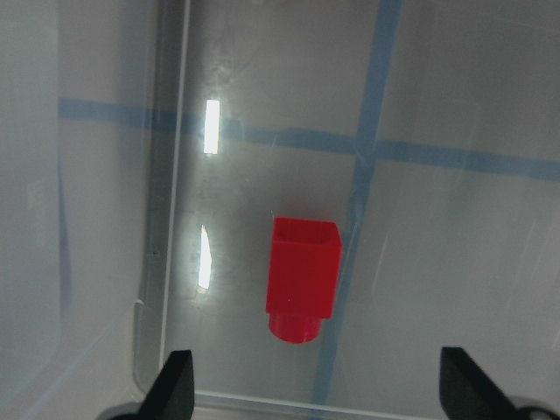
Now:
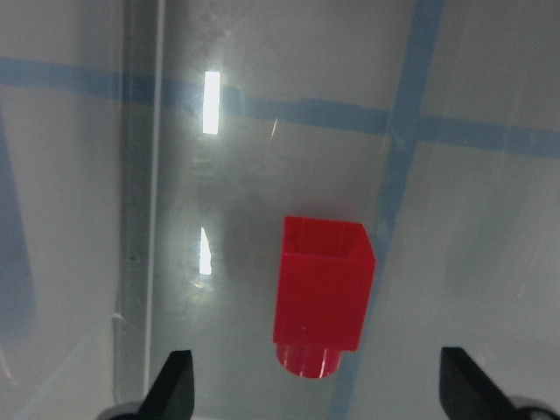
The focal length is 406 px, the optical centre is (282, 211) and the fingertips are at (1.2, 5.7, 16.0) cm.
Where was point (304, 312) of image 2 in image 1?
[290, 287]
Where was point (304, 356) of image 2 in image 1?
[290, 324]
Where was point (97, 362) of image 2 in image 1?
[121, 341]
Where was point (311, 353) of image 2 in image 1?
[295, 321]
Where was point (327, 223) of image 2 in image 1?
[308, 222]
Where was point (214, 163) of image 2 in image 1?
[221, 176]
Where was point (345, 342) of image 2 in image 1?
[321, 311]
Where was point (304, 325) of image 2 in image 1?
[289, 298]
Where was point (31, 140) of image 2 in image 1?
[80, 160]
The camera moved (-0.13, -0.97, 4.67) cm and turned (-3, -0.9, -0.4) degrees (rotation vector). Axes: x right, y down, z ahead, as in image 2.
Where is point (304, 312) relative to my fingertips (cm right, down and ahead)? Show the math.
Match in image 1: (290, 287)
Lens distortion: small
Corrected for the turn = (290, 287) rotated by (3, 0.9, 0.4) degrees = (296, 265)
Parallax in y = 265 - 312 = -47 px
Pixels from centre = 265 - 211 = 54 px
Depth = (focal length * move down - pixels from centre * move ahead) / parallax = (406 * (-0.97) - 54 * 4.67) / (-47) = (-393.82 - 252.18) / (-47) = -646 / (-47) = 13.7 cm
Right of the camera = (x - centre x) * depth / focal length = (304 - 282) * 13.7 / 406 = 0.7 cm
Down from the camera = (y - centre y) * depth / focal length = (312 - 211) * 13.7 / 406 = 3.4 cm
From the fingertips = (right, down, depth) - fingertips = (0.7, 3.4, 13.7) - (1.2, 5.7, 16.0) = (-0.5, -2.3, -2.3) cm
Between the fingers? no
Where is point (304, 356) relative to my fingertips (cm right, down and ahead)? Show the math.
Match in image 1: (290, 324)
Lens distortion: small
Corrected for the turn = (290, 324) rotated by (3, 0.9, 0.4) degrees = (296, 302)
Parallax in y = 302 - 356 = -54 px
Pixels from centre = 302 - 211 = 91 px
Depth = (focal length * move down - pixels from centre * move ahead) / parallax = (406 * (-0.97) - 91 * 4.67) / (-54) = (-393.82 - 424.97) / (-54) = -818.79 / (-54) = 15.2 cm
Right of the camera = (x - centre x) * depth / focal length = (304 - 282) * 15.2 / 406 = 0.8 cm
Down from the camera = (y - centre y) * depth / focal length = (356 - 211) * 15.2 / 406 = 5.4 cm
From the fingertips = (right, down, depth) - fingertips = (0.8, 5.4, 15.2) - (1.2, 5.7, 16.0) = (-0.4, -0.3, -0.8) cm
Between the fingers? yes
